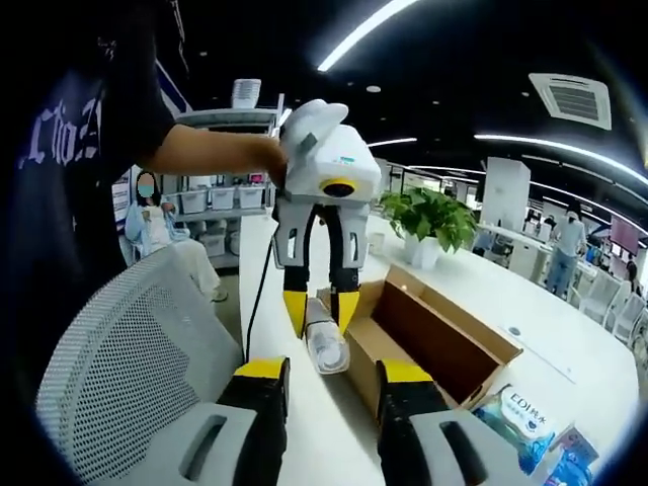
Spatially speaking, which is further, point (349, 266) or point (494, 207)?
point (494, 207)

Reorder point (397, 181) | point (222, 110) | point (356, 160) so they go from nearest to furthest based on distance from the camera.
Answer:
point (356, 160)
point (222, 110)
point (397, 181)

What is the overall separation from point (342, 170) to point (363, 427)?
0.287m

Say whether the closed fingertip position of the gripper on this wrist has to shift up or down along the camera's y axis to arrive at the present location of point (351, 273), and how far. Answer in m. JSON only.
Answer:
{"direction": "up", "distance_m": 0.042}

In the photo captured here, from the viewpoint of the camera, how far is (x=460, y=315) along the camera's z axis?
0.408 m

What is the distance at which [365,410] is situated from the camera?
23.7 cm

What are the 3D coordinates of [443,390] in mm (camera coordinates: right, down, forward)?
(175, 208, 262)

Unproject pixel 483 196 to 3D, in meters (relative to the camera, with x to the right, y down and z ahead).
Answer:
(3.858, -1.629, 4.381)

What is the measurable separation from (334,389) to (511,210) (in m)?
5.550

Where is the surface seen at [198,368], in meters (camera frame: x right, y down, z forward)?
(-0.161, 0.129, 0.194)

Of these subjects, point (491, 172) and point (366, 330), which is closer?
point (366, 330)

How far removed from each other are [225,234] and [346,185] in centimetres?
259.5

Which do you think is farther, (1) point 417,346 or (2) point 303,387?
(1) point 417,346

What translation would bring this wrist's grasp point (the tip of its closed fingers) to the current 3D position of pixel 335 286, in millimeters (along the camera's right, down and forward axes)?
(-10, -31, 68)

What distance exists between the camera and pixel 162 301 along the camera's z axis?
0.579ft

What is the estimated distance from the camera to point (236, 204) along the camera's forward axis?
217.8 centimetres

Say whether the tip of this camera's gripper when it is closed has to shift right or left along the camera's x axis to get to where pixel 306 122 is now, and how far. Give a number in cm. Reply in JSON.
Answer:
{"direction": "left", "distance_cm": 3.1}

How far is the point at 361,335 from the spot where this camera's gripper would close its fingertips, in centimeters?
27.9

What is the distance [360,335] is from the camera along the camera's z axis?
38.8 centimetres

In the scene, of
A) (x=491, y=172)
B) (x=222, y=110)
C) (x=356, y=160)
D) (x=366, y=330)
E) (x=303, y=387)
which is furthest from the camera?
(x=491, y=172)

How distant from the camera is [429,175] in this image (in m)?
5.278

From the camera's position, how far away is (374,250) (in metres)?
0.871

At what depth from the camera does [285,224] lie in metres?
0.183

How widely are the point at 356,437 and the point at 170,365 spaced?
22.9cm

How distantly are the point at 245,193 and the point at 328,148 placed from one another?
2287 mm

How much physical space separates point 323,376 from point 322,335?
183mm

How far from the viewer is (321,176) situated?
0.452 feet
